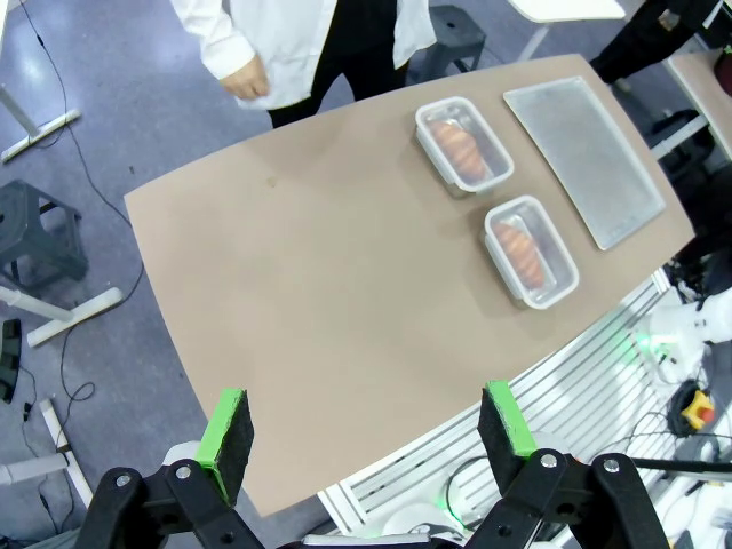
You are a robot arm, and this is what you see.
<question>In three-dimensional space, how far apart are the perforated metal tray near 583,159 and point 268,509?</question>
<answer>About 948 millimetres.</answer>
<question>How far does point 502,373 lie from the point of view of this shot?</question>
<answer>About 677 millimetres.</answer>
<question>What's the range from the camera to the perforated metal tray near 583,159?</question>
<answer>About 834 millimetres.</answer>
